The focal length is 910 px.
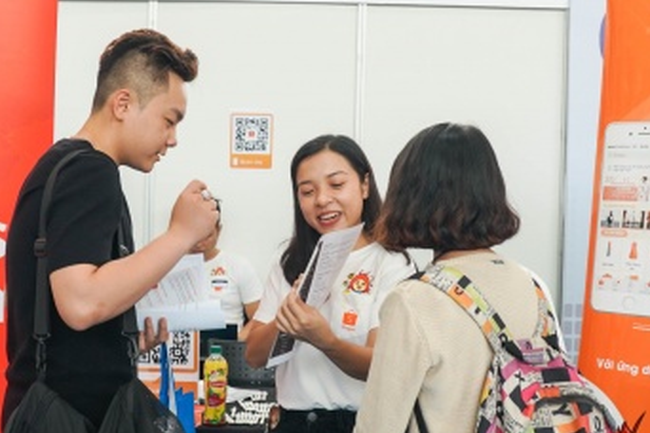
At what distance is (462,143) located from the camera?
1.63 metres

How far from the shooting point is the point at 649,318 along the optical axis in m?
2.45

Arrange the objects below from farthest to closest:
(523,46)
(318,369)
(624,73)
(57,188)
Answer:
(523,46) → (624,73) → (318,369) → (57,188)

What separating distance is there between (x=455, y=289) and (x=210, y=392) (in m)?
1.27

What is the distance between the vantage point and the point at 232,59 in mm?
4318

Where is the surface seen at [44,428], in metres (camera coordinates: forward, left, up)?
(1.37, 0.43, -0.33)

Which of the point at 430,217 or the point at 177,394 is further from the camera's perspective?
the point at 177,394

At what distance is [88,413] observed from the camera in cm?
144

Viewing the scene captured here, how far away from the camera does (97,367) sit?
146cm

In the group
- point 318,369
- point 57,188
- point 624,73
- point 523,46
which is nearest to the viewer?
point 57,188

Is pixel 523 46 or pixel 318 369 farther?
pixel 523 46

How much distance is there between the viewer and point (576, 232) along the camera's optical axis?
4295mm

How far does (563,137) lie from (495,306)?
2.97 metres

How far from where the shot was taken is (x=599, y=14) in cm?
425

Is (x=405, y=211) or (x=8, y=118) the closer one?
(x=405, y=211)

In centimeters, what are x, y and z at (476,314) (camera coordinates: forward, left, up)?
(150, -25, -16)

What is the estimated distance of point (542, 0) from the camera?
4249 millimetres

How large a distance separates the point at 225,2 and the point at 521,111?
148 centimetres

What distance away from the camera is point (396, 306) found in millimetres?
1532

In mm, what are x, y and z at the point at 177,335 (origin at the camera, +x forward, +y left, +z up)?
(2847, 467, -377)

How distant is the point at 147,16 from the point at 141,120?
2776 millimetres

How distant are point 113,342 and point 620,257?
1547 mm

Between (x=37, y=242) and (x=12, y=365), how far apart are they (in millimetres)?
228
